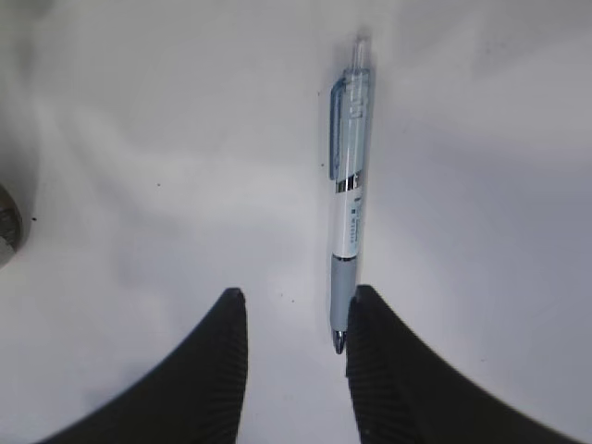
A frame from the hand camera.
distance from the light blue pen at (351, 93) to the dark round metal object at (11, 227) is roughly 19.5 cm
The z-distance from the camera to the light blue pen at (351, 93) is 18.6 cm.
